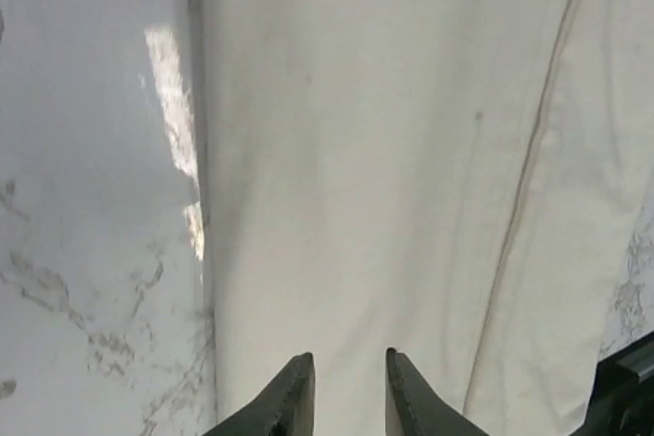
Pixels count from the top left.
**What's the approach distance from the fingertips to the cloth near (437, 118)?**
12 cm.

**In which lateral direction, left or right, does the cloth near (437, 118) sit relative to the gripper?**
Right.

